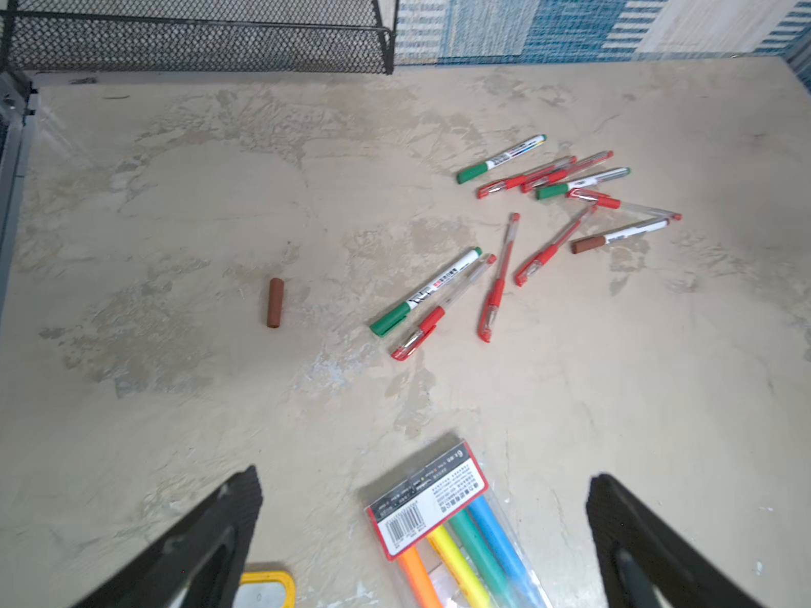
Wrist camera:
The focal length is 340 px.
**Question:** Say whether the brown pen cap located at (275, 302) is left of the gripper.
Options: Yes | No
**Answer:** Yes

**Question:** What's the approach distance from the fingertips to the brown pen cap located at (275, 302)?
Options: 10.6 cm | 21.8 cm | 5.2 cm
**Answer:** 21.8 cm

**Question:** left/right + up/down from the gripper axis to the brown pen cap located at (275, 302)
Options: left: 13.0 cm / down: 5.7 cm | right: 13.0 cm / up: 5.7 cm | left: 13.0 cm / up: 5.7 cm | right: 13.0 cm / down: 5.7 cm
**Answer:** left: 13.0 cm / down: 5.7 cm

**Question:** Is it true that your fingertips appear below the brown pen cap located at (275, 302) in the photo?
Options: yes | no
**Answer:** yes

